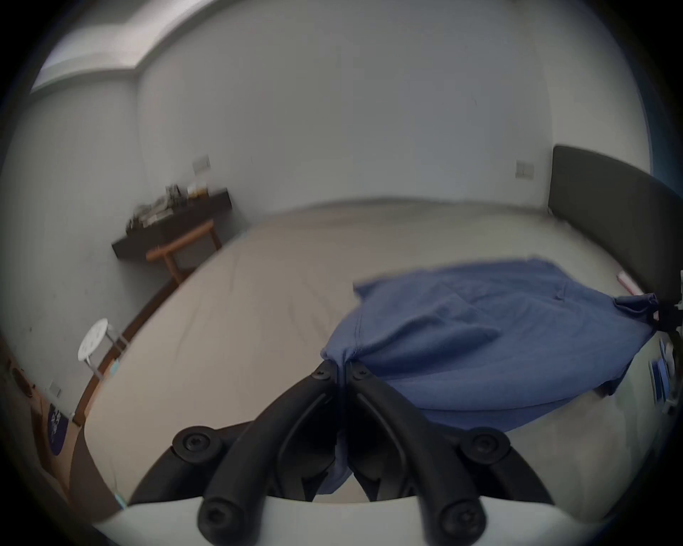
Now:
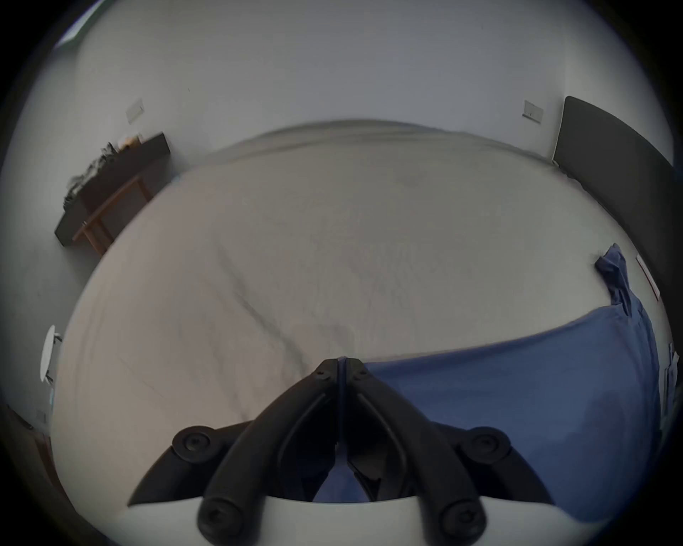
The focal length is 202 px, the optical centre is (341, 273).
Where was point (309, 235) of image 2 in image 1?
[357, 285]
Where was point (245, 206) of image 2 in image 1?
[315, 265]
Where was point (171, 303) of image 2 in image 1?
[279, 313]
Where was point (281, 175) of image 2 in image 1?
[334, 246]
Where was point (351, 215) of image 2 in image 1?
[378, 275]
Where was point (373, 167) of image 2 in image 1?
[392, 243]
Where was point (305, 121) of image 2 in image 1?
[344, 196]
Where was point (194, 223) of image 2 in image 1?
[281, 271]
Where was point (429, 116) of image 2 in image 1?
[439, 189]
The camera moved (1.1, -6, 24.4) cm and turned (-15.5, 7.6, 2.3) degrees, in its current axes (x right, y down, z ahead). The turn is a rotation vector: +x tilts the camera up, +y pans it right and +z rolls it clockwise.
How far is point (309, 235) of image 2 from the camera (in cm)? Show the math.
In image 1: (357, 285)
Lens distortion: small
With the camera's turn undone = (357, 285) rotated by (15.5, -7.6, -2.3) degrees = (329, 230)
Shift in x = 329 - 309 = 20 px
Pixels from centre = 329 - 341 = -12 px
Depth = (focal length * move right - pixels from centre * move ahead) / shift = (202 * 1.1 - (-12) * 24.4) / 20 = (222.2 - (-292.8)) / 20 = 515 / 20 = 25.8 cm
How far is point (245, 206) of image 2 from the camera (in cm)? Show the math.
In image 1: (315, 265)
Lens distortion: too large to triangulate
Estimated depth ≈ 32.7 cm
